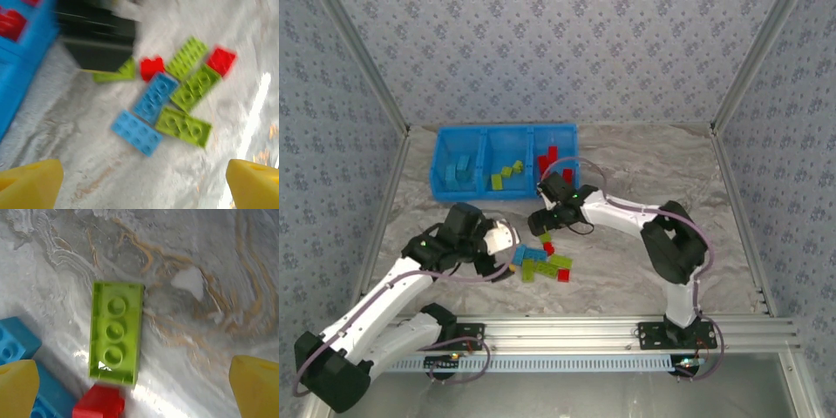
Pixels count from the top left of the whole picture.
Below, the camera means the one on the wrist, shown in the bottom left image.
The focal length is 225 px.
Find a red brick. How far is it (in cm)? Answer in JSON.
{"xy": [99, 403], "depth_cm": 13.6}
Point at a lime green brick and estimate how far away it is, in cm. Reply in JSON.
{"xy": [115, 332], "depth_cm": 14.7}
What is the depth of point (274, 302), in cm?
13.1
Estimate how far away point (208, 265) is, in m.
0.140
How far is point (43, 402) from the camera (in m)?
0.147
